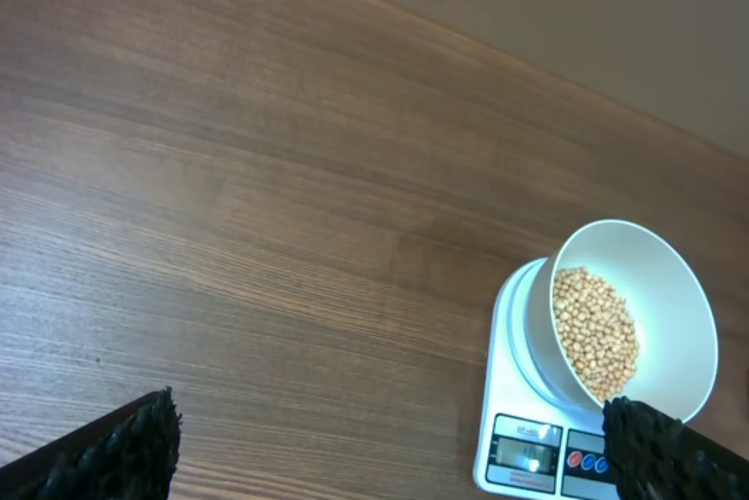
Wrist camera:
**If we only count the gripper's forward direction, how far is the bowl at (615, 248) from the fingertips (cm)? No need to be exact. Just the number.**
30

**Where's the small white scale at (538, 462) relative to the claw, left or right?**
right

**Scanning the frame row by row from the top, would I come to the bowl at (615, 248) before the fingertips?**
yes

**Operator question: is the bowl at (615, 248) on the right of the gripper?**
yes

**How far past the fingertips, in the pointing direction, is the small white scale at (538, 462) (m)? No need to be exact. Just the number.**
0.20

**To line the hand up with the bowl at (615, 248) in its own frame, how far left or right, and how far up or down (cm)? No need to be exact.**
right by 19, then down by 10

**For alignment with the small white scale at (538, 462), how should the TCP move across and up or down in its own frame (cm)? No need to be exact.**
right by 11, then down by 25

